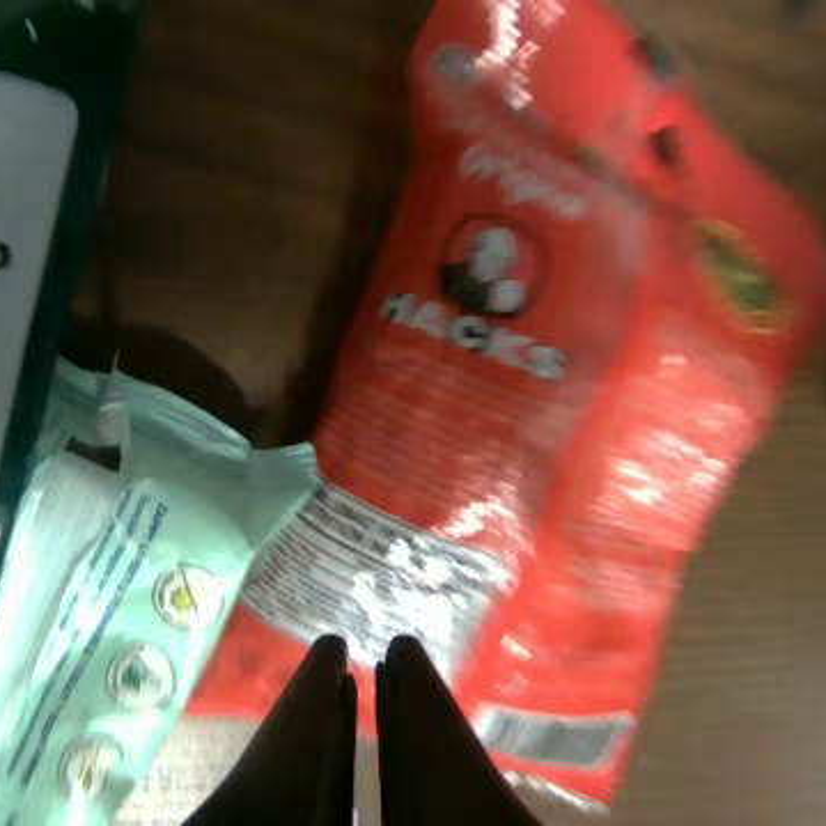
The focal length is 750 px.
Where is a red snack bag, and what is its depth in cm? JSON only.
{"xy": [599, 301], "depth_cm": 13.2}
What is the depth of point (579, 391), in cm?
13.4
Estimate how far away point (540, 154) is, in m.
0.133
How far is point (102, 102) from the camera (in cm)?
11.7
